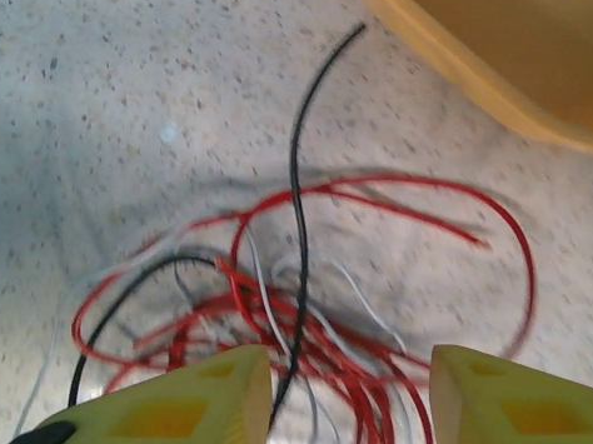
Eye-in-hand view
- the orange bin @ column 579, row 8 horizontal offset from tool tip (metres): right 0.100
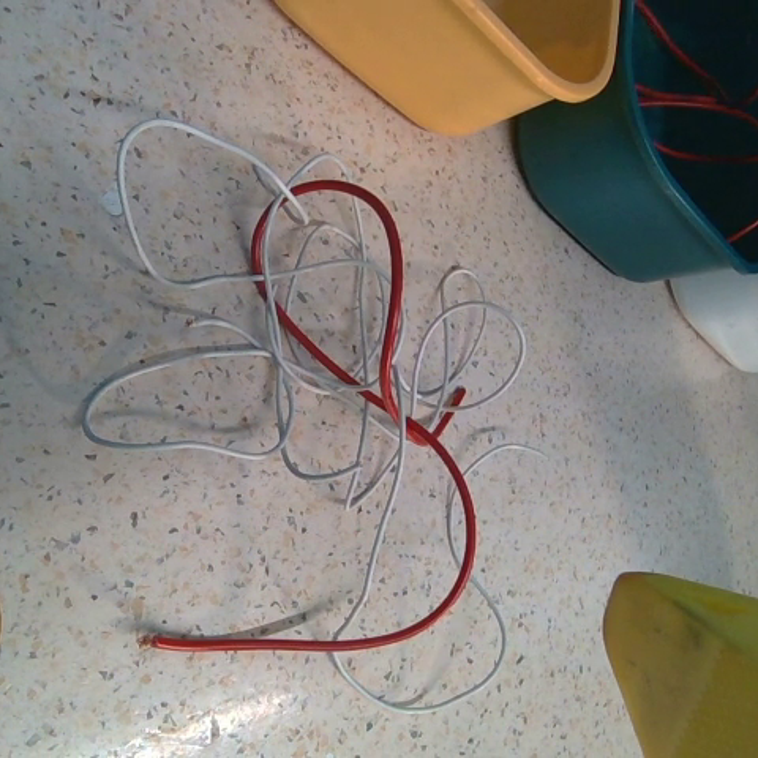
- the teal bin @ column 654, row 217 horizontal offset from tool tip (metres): right 0.167
